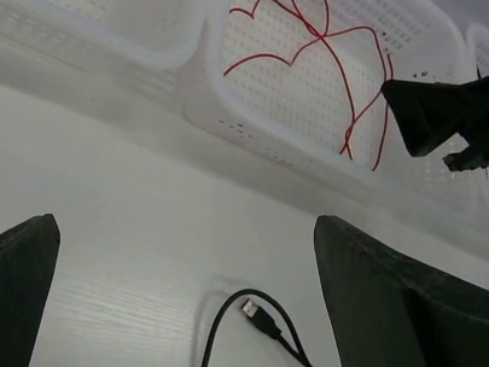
> distance from fingertips to the white basket at <161, 25>? (in cm) No need to be exact. Write numbers in words.
Twenty-five centimetres.
